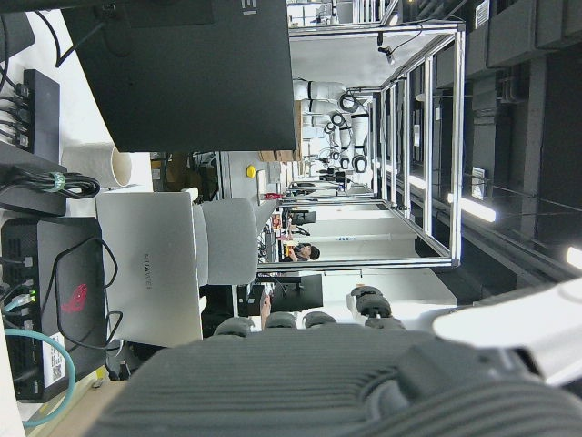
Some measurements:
distance from camera to the point at column 349, row 367?
Its depth is about 89 mm.
Distance from the point at column 463, row 37 to the point at column 238, row 418?
Just about 2020 mm.
Is it the point at column 216, row 381 or the point at column 50, row 300 that's farther from the camera?
The point at column 50, row 300 is the more distant one.
What is the distance between the camera and the point at column 124, row 17?
Its depth is about 600 mm.
So which is further, the point at column 238, row 418 or the point at column 463, row 37?
It would be the point at column 463, row 37.
Need depth of the point at column 437, row 259 from the camera.
The camera is 1861 mm from the point at column 437, row 259.
